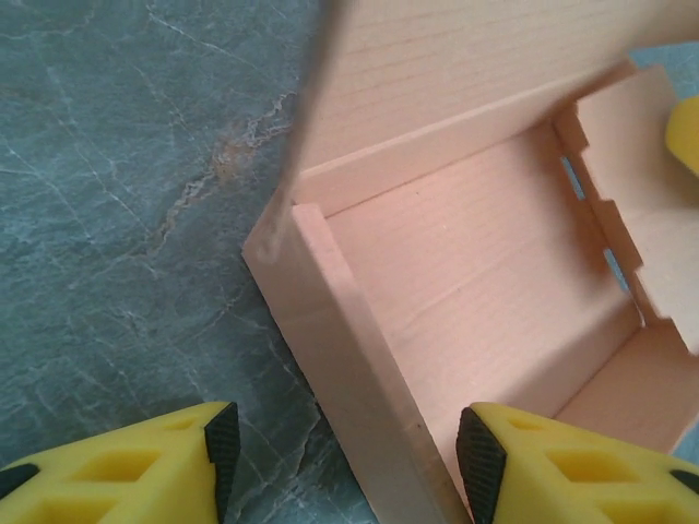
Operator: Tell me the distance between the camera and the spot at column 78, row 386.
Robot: 9.2 centimetres or so.
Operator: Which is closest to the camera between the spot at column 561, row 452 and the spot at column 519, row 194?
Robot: The spot at column 561, row 452 is closest.
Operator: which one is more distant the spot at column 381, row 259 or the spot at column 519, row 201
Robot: The spot at column 519, row 201 is further.
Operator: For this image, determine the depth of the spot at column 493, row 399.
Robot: 14.0 centimetres or so.
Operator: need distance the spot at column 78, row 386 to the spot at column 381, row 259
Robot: It comes to 8.4 centimetres.
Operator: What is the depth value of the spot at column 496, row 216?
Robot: Roughly 15.7 centimetres.
